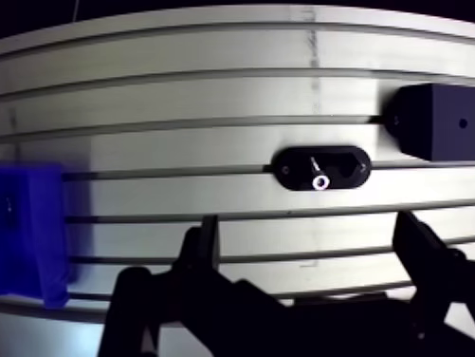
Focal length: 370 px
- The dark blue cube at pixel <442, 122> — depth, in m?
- 0.304 m
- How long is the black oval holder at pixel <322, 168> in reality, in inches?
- 4.5 in
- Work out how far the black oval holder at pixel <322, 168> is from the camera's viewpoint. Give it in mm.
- 362 mm
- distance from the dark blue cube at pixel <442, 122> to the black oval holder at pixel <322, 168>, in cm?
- 13.0 cm
